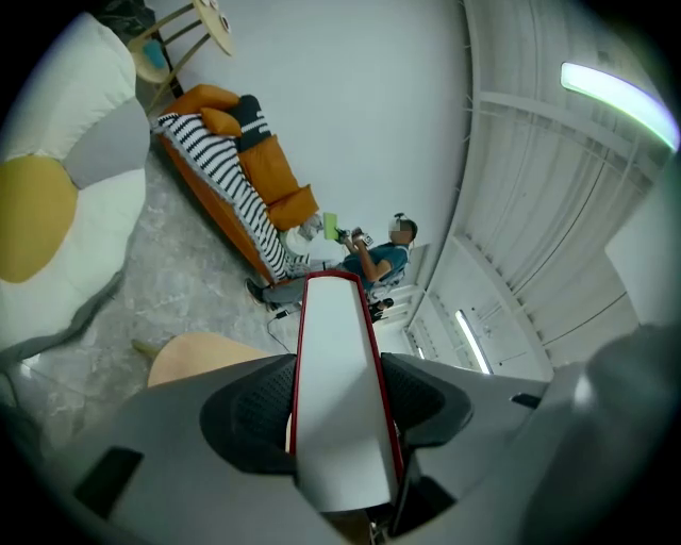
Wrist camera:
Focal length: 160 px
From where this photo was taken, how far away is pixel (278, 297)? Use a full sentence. Relative to the camera, pixel (278, 297) sits at a depth of 136.4 cm.
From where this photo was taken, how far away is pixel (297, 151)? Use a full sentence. Relative to the camera, pixel (297, 151) sits at a depth of 124.2 cm.
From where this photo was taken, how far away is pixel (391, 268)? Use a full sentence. Relative to the camera, pixel (391, 268) sits at a depth of 121.8 cm.
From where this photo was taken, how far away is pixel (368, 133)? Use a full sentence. Relative to the camera, pixel (368, 133) sits at a depth of 120.9 cm.
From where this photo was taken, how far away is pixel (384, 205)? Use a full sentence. Relative to the camera, pixel (384, 205) sits at a depth of 185.9 cm.
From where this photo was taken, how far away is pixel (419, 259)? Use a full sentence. Relative to the camera, pixel (419, 259) sits at a depth of 300.9 cm.
